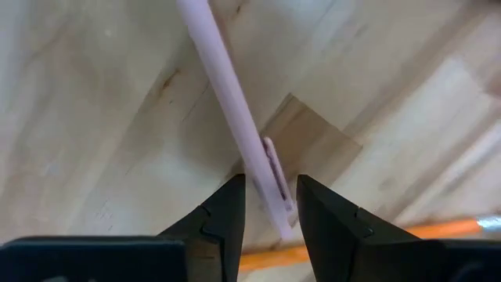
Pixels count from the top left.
1. Need to align with the pale pink pen near (256, 149): what's my horizontal and vertical correction?
left: 0.8 cm / up: 1.9 cm
